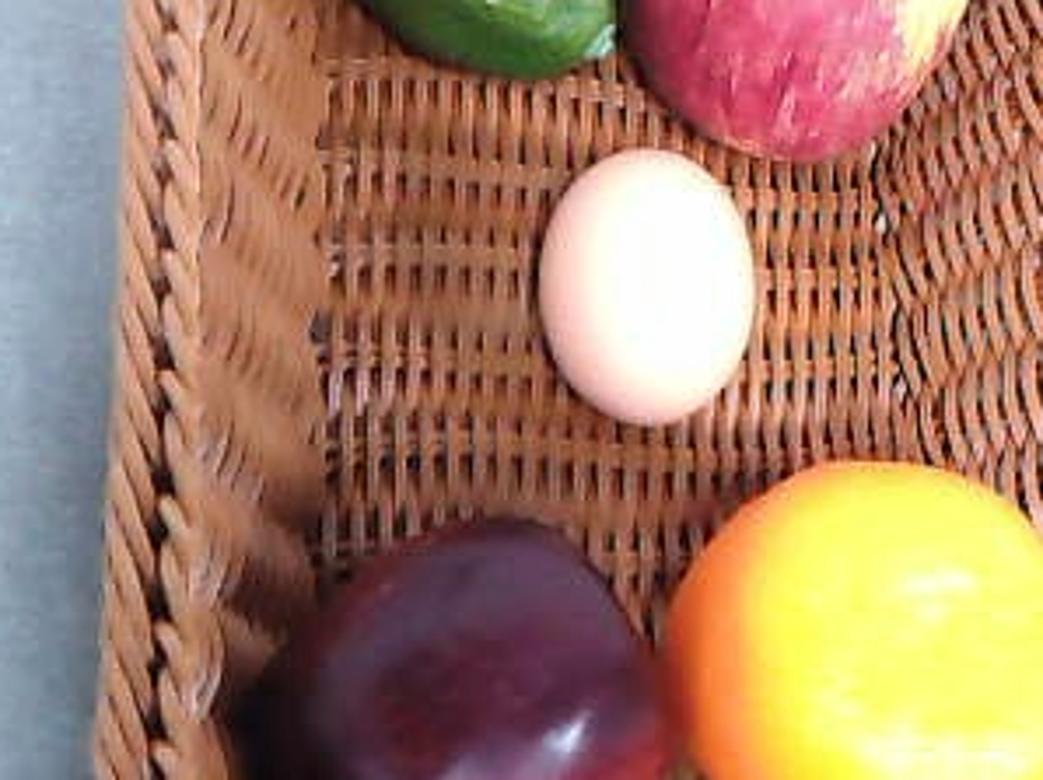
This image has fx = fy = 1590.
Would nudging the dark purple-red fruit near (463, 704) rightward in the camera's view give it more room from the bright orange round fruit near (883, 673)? no
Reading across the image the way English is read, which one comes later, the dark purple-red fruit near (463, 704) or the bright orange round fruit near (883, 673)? the bright orange round fruit
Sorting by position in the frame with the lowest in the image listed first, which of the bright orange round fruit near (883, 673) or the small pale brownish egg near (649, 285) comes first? the bright orange round fruit
